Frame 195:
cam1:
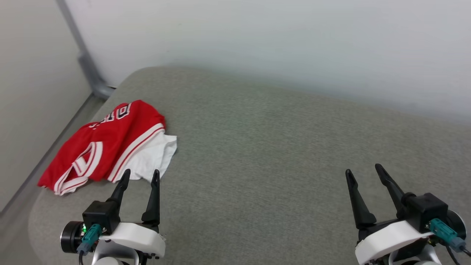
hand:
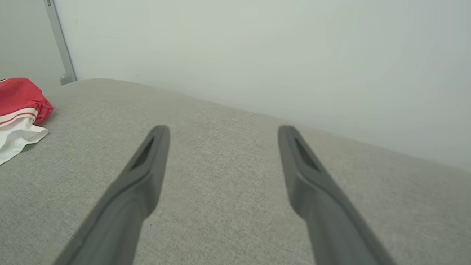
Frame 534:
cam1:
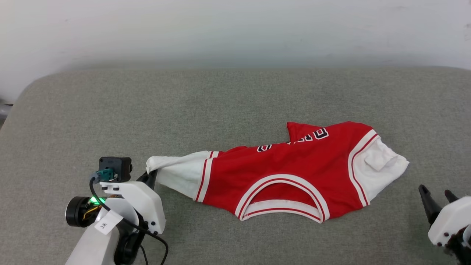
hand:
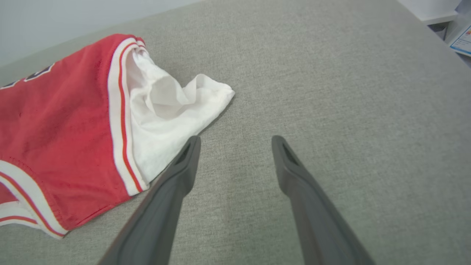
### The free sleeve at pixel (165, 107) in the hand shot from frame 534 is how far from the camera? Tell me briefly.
Approximately 16.4 centimetres.

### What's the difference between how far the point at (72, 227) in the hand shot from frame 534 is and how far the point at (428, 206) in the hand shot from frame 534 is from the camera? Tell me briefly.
Close to 3.1 centimetres.

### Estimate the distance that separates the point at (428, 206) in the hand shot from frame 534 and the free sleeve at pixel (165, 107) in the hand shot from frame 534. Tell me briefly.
Roughly 22.4 centimetres.

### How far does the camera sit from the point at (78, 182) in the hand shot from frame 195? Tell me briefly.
Looks like 32.4 centimetres.

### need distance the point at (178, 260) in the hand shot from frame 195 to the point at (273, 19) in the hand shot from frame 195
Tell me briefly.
They're about 48.3 centimetres apart.

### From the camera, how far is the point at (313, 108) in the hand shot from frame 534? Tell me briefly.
Roughly 17.6 centimetres from the viewpoint.

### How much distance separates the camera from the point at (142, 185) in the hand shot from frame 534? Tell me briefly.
I'd say 15.4 centimetres.

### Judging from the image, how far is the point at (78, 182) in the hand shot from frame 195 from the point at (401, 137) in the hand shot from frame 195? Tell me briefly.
Around 56.6 centimetres.

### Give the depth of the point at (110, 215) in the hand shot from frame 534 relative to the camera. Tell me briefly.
Somewhere near 15.9 centimetres.

